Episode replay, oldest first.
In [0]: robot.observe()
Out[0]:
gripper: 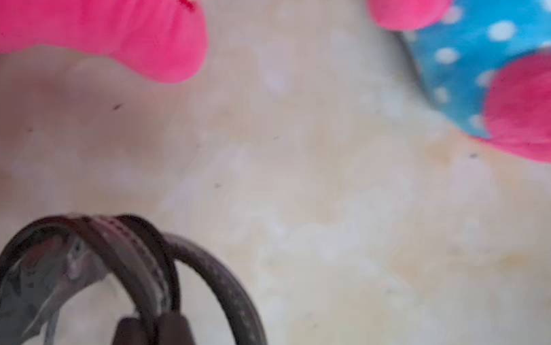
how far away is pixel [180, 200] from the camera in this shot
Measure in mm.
214

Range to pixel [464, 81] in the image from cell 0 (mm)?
221

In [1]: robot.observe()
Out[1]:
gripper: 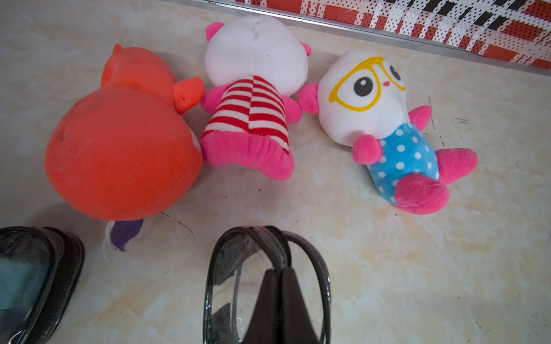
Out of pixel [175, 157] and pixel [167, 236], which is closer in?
pixel [175, 157]

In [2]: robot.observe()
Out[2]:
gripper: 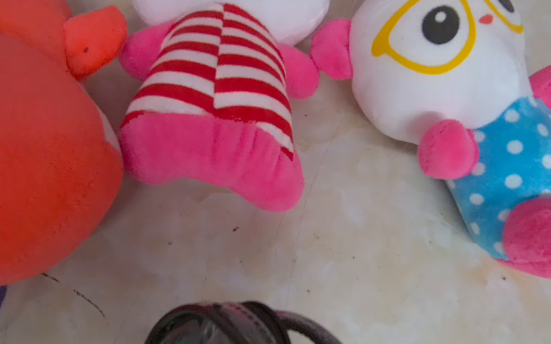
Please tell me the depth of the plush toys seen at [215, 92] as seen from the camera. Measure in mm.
182

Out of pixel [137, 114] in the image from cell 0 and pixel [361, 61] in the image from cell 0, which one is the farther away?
pixel [361, 61] in the image from cell 0

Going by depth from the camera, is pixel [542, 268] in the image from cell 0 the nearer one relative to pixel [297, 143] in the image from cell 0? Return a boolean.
False

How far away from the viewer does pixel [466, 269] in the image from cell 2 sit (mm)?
255

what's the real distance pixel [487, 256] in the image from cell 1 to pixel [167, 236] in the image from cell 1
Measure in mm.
408

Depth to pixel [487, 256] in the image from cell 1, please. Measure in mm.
259

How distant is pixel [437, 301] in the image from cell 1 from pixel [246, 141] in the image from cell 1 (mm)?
285

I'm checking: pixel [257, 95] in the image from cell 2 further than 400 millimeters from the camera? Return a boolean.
False

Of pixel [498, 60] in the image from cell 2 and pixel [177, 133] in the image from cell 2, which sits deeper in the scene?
pixel [498, 60] in the image from cell 2

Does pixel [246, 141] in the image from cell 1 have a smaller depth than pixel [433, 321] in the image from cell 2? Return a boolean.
True

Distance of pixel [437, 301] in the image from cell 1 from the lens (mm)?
232

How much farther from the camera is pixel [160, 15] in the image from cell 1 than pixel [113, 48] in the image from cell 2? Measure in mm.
100

